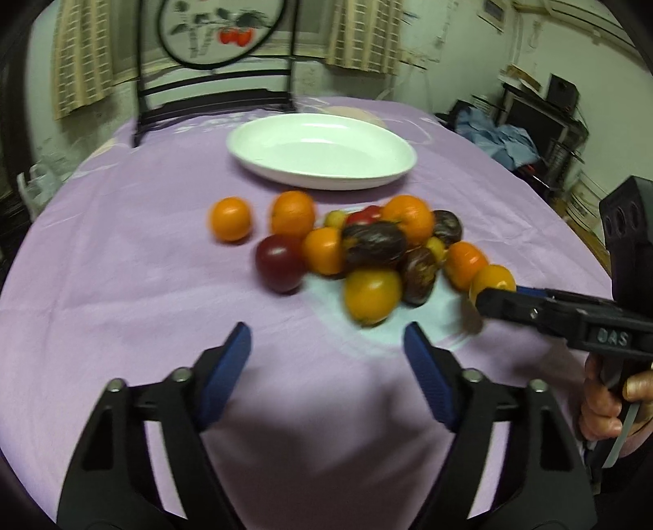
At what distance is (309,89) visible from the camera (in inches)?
39.51

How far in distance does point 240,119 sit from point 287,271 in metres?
0.422

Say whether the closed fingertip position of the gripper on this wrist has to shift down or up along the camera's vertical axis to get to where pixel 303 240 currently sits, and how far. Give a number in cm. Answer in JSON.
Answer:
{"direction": "up", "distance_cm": 5.0}

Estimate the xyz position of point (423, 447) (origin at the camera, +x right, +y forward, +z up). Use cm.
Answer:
(5.6, 10.7, -10.9)

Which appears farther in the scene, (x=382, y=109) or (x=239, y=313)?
(x=382, y=109)

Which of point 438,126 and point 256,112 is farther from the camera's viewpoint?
point 438,126

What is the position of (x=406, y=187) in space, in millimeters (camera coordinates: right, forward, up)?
(106, 311, 94)

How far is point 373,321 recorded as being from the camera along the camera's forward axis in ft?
0.508

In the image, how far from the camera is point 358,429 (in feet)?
0.380

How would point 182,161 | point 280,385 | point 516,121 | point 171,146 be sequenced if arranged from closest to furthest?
point 280,385
point 182,161
point 171,146
point 516,121

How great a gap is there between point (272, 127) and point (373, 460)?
1.423 ft

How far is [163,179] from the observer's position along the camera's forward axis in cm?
26.2

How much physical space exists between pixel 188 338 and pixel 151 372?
0.119 feet

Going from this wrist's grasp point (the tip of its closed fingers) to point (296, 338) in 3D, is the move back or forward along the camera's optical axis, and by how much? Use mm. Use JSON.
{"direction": "forward", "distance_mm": 23}

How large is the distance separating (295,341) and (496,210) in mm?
330

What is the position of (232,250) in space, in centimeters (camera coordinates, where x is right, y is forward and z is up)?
(-7.8, 19.9, 0.7)

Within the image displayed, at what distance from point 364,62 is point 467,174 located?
80.1cm

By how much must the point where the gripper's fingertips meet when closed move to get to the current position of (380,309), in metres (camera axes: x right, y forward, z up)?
(0.033, 0.020, 0.004)

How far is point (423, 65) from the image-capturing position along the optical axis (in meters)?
1.008

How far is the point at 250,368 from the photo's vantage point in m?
0.135

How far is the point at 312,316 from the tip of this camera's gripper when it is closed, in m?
0.037

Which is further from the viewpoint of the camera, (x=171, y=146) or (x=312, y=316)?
(x=171, y=146)

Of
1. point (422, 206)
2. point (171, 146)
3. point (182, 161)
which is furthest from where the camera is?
point (171, 146)

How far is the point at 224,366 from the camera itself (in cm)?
8.4

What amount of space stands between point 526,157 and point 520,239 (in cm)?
97.9

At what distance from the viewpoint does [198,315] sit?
0.503 feet

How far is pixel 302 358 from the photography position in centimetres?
14.4
